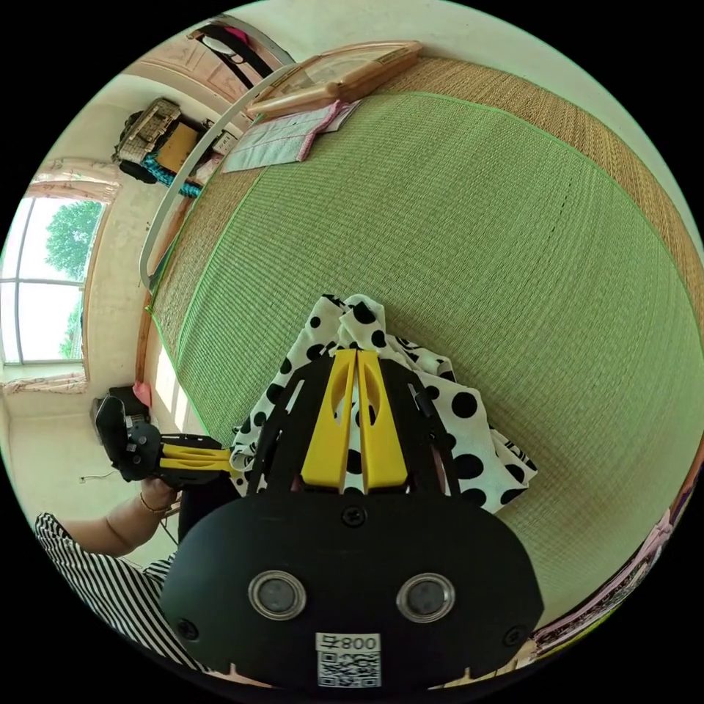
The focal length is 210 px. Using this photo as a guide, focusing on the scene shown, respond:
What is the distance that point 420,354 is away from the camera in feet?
0.53

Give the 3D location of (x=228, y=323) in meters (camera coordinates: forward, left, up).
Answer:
(0.265, 0.185, 0.051)

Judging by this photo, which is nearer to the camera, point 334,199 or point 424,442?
point 424,442

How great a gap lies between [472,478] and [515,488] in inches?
1.61

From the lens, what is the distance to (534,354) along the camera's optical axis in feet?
0.43

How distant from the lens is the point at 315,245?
0.683 ft

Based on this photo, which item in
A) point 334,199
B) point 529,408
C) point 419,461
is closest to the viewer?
point 419,461

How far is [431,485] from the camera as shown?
0.185 feet

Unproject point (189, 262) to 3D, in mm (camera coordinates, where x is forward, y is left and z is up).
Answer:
(329, 356, 206)

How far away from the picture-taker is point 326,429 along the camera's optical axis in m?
0.07

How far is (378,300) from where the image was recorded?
0.18 m

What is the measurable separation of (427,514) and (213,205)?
0.55 metres

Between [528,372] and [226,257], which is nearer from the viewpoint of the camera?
[528,372]

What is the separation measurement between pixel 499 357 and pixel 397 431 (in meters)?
0.13

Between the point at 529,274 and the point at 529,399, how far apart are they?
105 mm

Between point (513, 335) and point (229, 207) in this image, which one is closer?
point (513, 335)

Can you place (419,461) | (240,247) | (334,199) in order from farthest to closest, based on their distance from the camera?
(240,247) → (334,199) → (419,461)

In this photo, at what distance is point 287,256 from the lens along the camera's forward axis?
0.22 m

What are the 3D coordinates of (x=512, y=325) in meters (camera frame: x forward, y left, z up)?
(0.138, -0.130, 0.026)

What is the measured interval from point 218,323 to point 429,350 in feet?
0.97

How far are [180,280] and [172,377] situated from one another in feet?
0.71

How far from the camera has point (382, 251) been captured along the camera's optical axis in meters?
0.18

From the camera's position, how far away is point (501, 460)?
127mm
